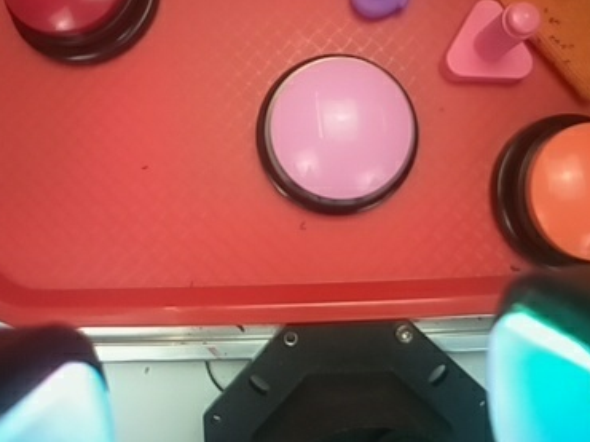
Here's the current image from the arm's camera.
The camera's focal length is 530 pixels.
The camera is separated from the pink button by 0.264 metres.
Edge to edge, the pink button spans 0.080 metres.
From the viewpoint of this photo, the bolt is 0.262 metres away.
